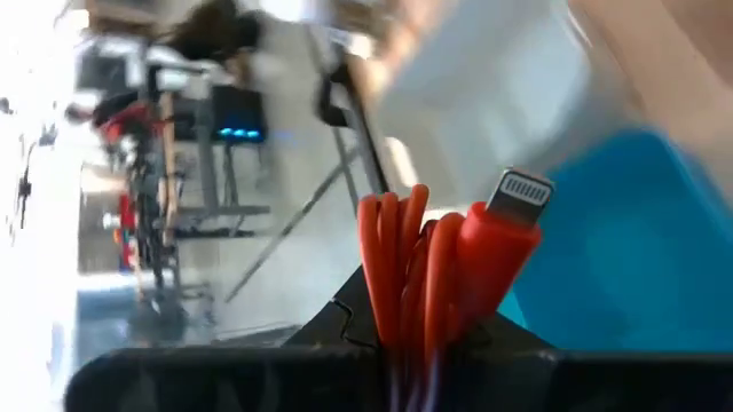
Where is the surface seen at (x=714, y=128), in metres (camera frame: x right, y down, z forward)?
(0.213, -0.050, 0.226)

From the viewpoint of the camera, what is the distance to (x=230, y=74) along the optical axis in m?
4.532

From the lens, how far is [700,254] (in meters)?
0.229

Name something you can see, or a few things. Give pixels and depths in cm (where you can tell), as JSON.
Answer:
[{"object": "Lightning plug", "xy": [515, 198], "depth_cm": 7.4}, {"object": "coiled red cable", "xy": [418, 269]}]

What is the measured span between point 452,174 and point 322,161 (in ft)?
8.482

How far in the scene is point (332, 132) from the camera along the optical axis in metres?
2.731

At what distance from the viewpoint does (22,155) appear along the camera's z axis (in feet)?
10.017

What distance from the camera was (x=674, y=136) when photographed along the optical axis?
0.243 m

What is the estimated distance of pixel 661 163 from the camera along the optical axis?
243 millimetres

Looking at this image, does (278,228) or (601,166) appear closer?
(601,166)

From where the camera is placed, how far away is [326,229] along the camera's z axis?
282.1cm

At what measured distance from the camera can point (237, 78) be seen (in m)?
4.630

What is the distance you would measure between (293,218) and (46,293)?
6.916 feet

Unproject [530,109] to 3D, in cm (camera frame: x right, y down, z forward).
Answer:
(14.4, -8.9, 32.9)

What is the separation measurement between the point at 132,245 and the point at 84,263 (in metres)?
0.384

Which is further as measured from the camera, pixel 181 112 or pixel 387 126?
pixel 181 112

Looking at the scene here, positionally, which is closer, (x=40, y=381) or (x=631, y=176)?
(x=631, y=176)

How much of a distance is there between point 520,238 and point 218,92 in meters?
4.251
